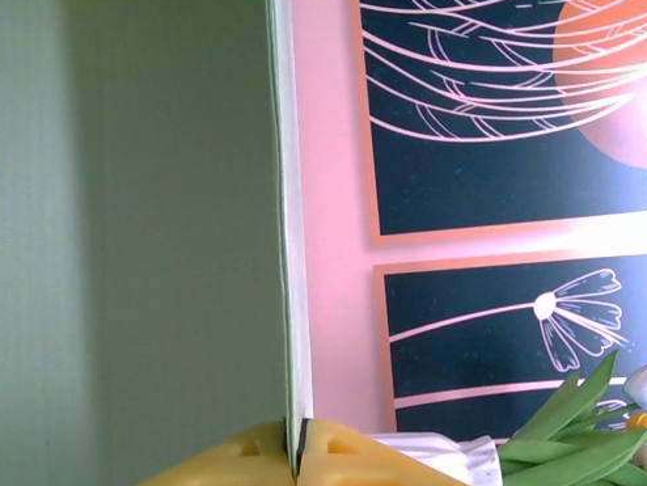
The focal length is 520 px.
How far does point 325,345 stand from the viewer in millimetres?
584

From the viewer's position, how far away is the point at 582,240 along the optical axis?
55.7 centimetres

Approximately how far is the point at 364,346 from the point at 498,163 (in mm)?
245

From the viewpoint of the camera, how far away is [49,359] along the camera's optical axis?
6.36 inches

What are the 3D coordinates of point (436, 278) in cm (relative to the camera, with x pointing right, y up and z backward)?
(12.3, -3.9, -57.4)

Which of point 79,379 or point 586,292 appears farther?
point 586,292

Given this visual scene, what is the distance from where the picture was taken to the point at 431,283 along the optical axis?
1.884 feet

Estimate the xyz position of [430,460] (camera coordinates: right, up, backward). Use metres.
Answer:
(0.074, -0.152, -0.361)

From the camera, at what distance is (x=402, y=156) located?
0.582 meters

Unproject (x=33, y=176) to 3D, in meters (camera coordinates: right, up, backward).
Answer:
(-0.093, 0.022, -0.160)

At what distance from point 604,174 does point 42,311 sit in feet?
1.825

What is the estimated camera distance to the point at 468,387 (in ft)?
1.858

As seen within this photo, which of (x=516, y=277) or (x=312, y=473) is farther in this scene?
(x=516, y=277)

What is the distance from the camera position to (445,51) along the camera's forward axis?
58.0 centimetres

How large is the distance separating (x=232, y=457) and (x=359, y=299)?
1.678 ft

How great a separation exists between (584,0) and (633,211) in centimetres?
22.5

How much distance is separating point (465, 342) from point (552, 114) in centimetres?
25.7

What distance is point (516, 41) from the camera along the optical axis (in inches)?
22.49

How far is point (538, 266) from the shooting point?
562 mm

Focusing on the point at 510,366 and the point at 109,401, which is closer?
the point at 109,401

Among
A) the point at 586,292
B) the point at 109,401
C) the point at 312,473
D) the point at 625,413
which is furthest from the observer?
the point at 586,292

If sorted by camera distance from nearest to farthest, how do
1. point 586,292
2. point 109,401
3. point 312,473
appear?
point 312,473 → point 109,401 → point 586,292

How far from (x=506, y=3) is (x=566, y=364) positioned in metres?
0.389
